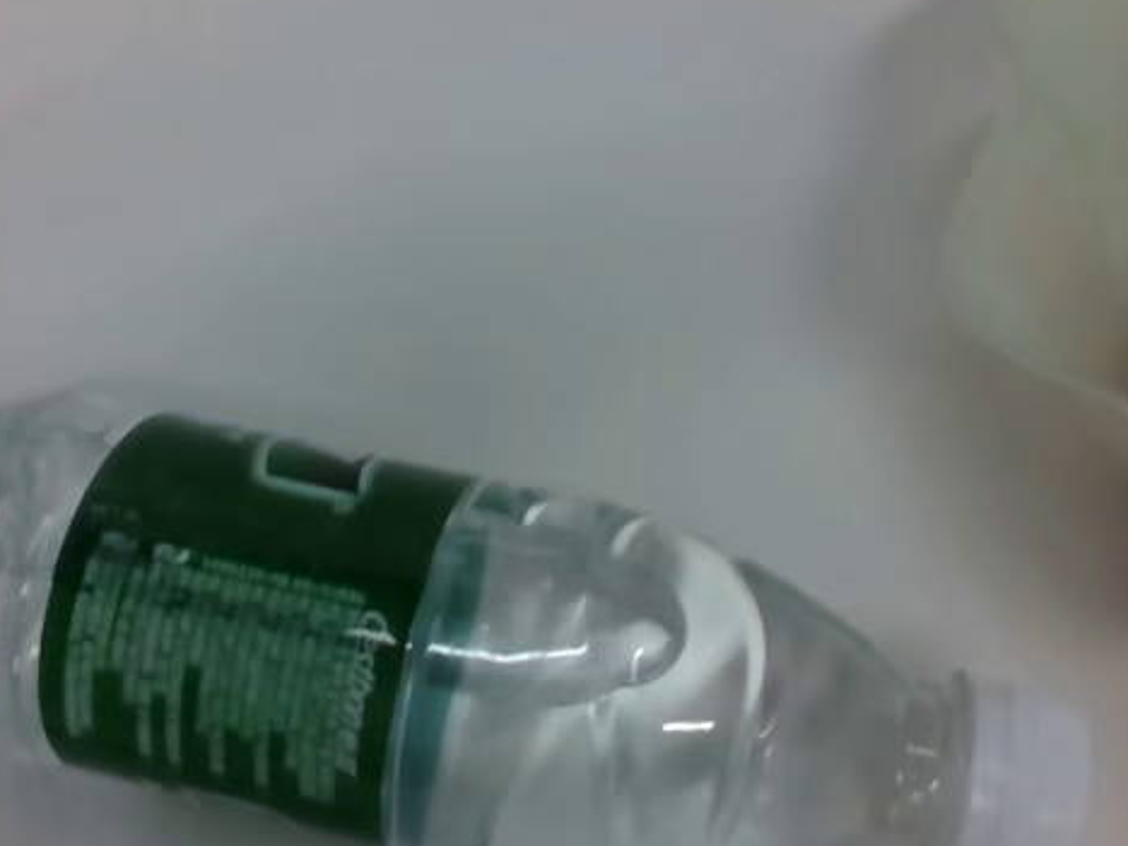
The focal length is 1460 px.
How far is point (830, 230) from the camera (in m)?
0.310
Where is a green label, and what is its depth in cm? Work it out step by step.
Location: (237, 574)
Edges: (56, 567), (404, 654)
Size in pixels = sqrt((404 - 56)^2 + (654 - 567)^2) = 359 px
Actual size ≈ 5.3 cm
Distance from the camera = focal length * actual size / size in pixels = 1460 * 5.3 / 359 = 21.6 cm
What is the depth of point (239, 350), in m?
0.300
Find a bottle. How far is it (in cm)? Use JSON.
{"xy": [504, 683], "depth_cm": 20.6}
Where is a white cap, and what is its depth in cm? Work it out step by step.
Location: (1030, 760)
Edges: (966, 790), (1087, 812)
Size in pixels = sqrt((1087 - 966)^2 + (812 - 790)^2) = 123 px
Actual size ≈ 1.6 cm
Distance from the camera = focal length * actual size / size in pixels = 1460 * 1.6 / 123 = 19.0 cm
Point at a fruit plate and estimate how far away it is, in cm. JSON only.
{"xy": [1117, 208], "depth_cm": 28.9}
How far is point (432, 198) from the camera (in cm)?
32.0
